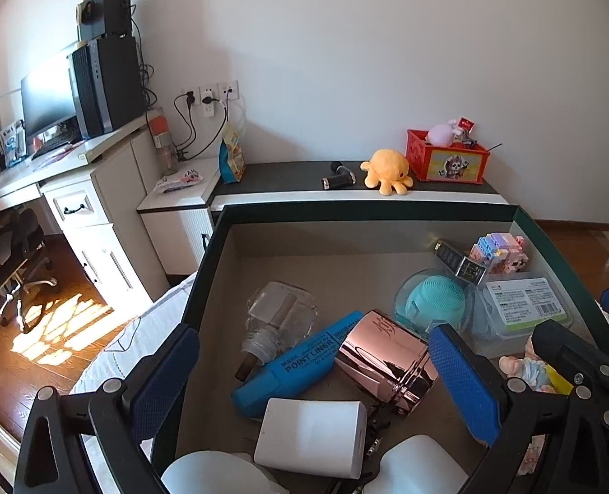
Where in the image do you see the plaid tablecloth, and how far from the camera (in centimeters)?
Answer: plaid tablecloth not found
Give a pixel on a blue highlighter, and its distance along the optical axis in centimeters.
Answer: (298,362), 15 centimeters
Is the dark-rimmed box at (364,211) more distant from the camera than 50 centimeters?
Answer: no
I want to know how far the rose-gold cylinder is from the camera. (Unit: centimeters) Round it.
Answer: 13 centimeters
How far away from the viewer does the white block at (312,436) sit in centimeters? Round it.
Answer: 11 centimeters
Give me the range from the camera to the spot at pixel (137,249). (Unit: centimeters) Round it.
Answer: 92 centimeters
